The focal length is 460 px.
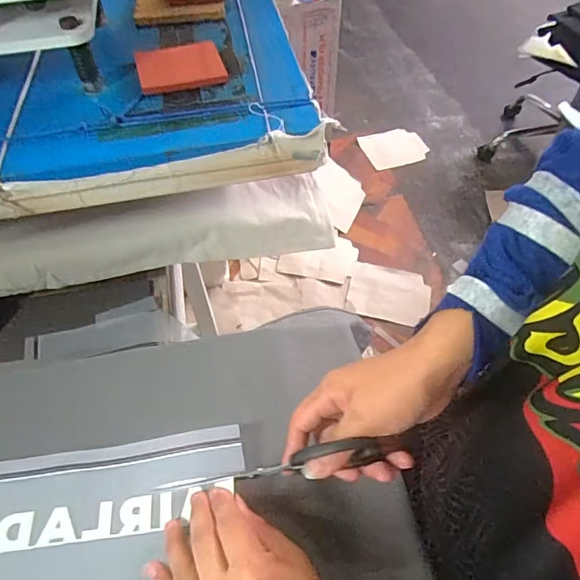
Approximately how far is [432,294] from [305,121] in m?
1.25

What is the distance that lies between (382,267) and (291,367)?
1.27m

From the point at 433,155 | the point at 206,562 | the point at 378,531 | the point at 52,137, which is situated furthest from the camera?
the point at 433,155

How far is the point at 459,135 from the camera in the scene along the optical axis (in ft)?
7.29

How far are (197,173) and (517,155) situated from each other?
6.545 feet

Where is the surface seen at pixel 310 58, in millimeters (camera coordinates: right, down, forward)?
(74, -831, 1668)

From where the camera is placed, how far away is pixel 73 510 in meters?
0.37

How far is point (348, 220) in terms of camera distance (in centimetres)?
184.0

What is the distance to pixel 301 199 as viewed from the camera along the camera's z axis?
1.942 feet

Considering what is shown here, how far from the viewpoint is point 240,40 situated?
1.871ft

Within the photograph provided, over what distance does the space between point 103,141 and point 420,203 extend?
5.438 ft

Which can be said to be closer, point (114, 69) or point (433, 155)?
point (114, 69)

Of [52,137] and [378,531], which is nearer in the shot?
[378,531]

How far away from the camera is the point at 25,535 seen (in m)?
0.36

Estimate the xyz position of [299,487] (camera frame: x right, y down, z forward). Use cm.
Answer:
(0.8, 15.9, 37.6)

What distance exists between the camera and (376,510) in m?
0.37

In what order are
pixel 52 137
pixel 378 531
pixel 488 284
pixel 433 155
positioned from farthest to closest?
pixel 433 155
pixel 52 137
pixel 378 531
pixel 488 284

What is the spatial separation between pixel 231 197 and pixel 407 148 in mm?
1780

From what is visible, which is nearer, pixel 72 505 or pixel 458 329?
pixel 458 329

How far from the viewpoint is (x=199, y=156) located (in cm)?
45.0

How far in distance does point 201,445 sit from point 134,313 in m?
0.26

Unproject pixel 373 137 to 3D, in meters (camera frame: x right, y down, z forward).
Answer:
(0.392, -0.713, 2.170)

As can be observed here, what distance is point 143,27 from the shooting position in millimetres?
576
